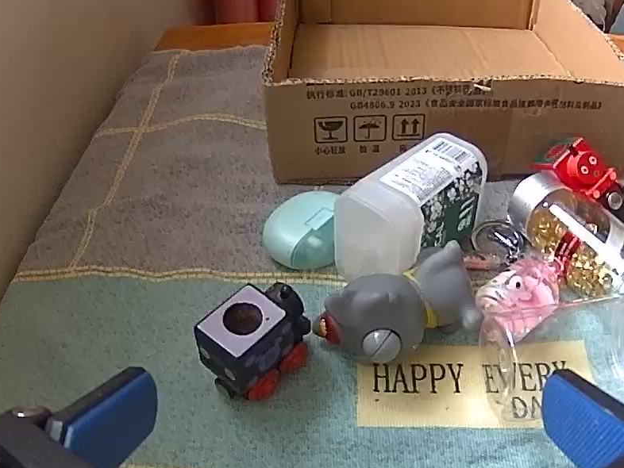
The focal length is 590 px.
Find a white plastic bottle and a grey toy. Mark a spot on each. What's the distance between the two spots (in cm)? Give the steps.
White plastic bottle: at (421, 200), depth ≈ 28.9 cm
Grey toy: at (377, 318), depth ≈ 25.8 cm
Difference across the image ≈ 5.8 cm
Depth difference = 28.9 - 25.8 = 3.1 cm
Distance = √(difference across the image² + depth difference²) = √(5.8² + 3.1²) = 6.6 cm
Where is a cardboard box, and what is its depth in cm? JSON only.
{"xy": [386, 57], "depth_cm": 50.3}
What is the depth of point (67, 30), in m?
0.42
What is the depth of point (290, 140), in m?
0.37
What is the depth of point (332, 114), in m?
0.35
